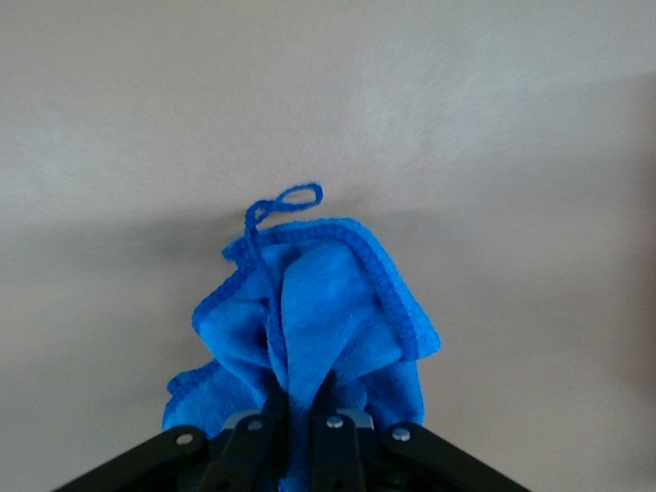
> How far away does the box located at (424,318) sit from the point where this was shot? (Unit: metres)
This photo doesn't show any box.
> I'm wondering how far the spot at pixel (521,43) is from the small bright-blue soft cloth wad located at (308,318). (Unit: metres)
around 0.171 meters
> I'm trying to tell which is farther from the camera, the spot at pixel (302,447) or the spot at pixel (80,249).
the spot at pixel (80,249)
